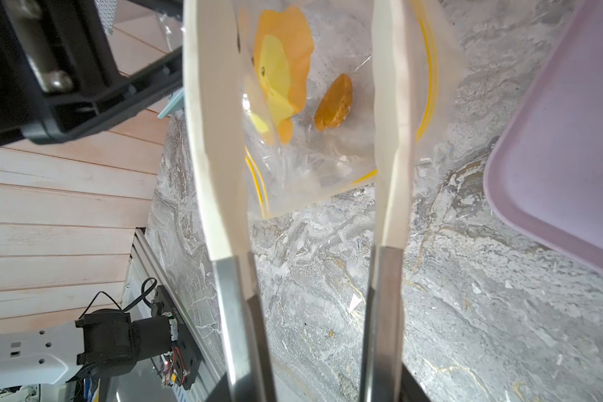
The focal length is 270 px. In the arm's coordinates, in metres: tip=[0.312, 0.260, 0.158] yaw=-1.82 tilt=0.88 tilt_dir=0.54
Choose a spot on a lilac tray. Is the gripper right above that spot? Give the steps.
Lilac tray: pixel (602, 170)
Spot straight below the gripper: (449, 308)
Error right in the image ≈ 0.086 m
Error up in the image ≈ 0.084 m
Image right, in the arm's axes = (cos(yaw), sin(yaw)) = (cos(-1.82), sin(-1.82)) = (-0.247, -0.969)
Image up, in the arm's axes = (-sin(yaw), cos(yaw)) = (0.969, -0.247)
Move = error right × image right + error up × image up = 0.086 × (-0.247, -0.969) + 0.084 × (0.969, -0.247) = (0.060, -0.104) m
New position = tip + move = (0.312, 0.260) + (0.060, -0.104) = (0.372, 0.156) m
Distance to move = √(0.060² + (-0.104)²) = 0.120 m
Lined up (within 0.02 m)? 0.120 ≥ 0.02, so no
